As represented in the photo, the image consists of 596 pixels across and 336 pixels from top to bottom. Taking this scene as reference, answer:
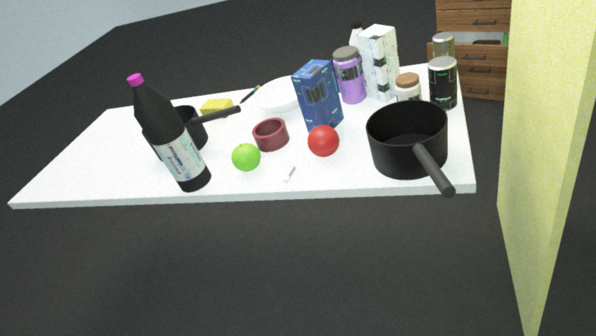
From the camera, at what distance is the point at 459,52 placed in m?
1.878

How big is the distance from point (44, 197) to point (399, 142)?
1074 mm

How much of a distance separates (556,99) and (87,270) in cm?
201.1

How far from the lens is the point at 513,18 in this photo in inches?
39.28

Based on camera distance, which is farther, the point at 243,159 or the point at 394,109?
the point at 243,159

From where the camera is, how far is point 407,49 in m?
2.728

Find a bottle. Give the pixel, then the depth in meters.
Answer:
(168, 135), 0.880 meters

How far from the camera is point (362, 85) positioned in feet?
3.482

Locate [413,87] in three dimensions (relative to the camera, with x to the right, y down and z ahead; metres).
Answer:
(0.279, -0.193, 0.907)

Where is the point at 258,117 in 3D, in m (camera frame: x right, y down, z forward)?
(-0.124, -0.158, 1.191)

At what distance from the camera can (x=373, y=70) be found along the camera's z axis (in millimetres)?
1013

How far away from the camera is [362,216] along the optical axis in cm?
163.3

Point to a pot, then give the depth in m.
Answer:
(408, 130), 0.908 m

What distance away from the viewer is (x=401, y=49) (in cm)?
276.2

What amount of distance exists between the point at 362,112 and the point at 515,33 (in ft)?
1.454

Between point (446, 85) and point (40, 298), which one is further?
point (40, 298)

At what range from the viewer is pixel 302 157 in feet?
3.164

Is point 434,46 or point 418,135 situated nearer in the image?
point 418,135

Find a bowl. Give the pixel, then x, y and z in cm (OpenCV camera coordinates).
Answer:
(276, 96), at (-6.9, -23.5, 124.2)

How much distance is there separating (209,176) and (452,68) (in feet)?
2.154

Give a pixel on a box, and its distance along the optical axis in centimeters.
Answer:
(379, 61), 97.5 centimeters
